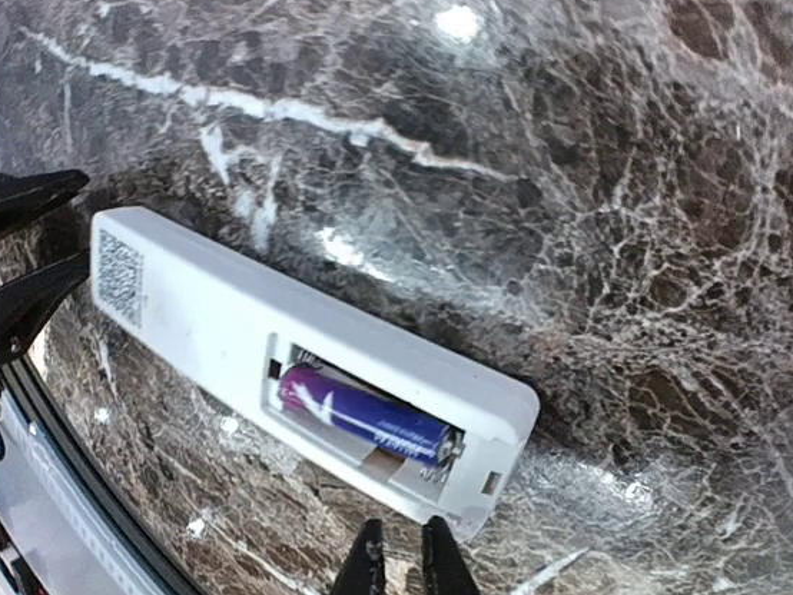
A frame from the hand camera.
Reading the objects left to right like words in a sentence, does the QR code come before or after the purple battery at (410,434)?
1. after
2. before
2
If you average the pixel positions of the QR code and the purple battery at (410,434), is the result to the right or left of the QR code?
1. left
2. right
2
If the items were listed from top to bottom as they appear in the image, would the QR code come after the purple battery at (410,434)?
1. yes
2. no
2
